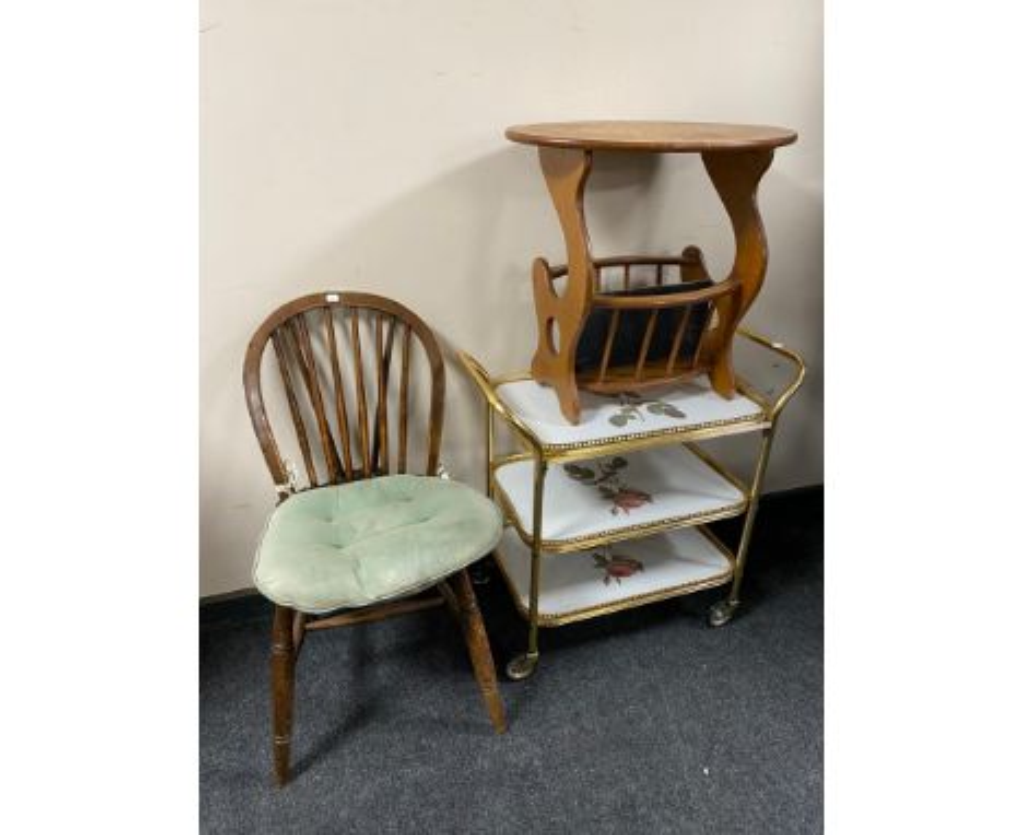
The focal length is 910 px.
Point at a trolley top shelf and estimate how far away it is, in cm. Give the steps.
Pixel: (632, 409)
Endpoints: (506, 418), (794, 392)
Apparent size = √((794 - 506)² + (418 - 392)²) = 289 px
Actual size ≈ 54.9 cm
Depth = focal length · actual size / apparent size = 910 · 54.9 / 289 = 172.9 cm
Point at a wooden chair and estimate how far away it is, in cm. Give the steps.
Pixel: (359, 486)
Endpoints: (285, 779), (337, 293)
Apparent size = √((337 - 285)² + (779 - 293)²) = 489 px
Actual size ≈ 92.0 cm
Depth = focal length · actual size / apparent size = 910 · 92.0 / 489 = 171.2 cm
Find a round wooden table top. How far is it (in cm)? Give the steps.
Pixel: (652, 136)
Endpoints: (506, 134), (794, 138)
Apparent size = √((794 - 506)² + (138 - 134)²) = 288 px
Actual size ≈ 46.6 cm
Depth = focal length · actual size / apparent size = 910 · 46.6 / 288 = 147.2 cm
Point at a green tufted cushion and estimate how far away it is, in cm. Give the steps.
Pixel: (372, 541)
Endpoints: (254, 567), (499, 512)
Apparent size = √((499 - 254)² + (567 - 512)²) = 251 px
Actual size ≈ 43.1 cm
Depth = focal length · actual size / apparent size = 910 · 43.1 / 251 = 156.3 cm
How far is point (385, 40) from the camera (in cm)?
161.1
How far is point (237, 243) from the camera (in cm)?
167.7
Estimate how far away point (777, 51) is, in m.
1.851
